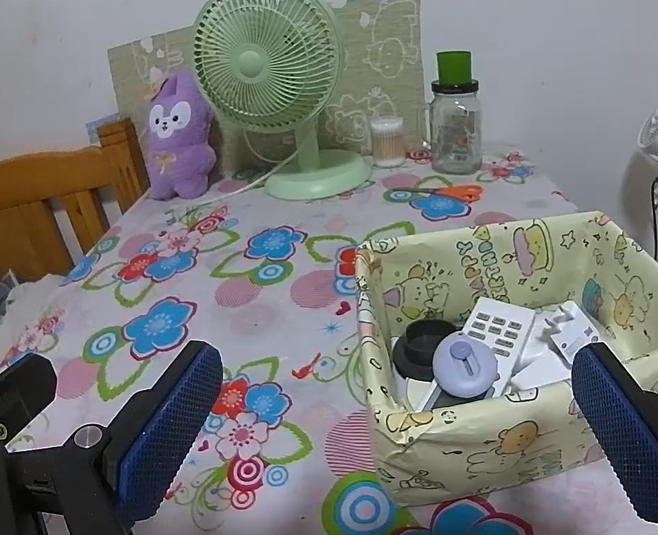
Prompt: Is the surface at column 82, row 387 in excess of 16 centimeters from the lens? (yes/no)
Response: Yes

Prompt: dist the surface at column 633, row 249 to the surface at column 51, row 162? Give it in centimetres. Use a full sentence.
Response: The surface at column 633, row 249 and the surface at column 51, row 162 are 98.8 centimeters apart.

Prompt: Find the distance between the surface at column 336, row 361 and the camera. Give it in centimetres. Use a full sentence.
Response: The surface at column 336, row 361 appears at a camera distance of 34.1 centimeters.

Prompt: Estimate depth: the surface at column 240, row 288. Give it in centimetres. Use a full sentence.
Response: By my estimate, the surface at column 240, row 288 is 44.7 centimeters from the camera.

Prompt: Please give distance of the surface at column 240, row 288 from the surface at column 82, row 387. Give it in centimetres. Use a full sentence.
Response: The vector from the surface at column 240, row 288 to the surface at column 82, row 387 has a length of 20.1 centimeters.

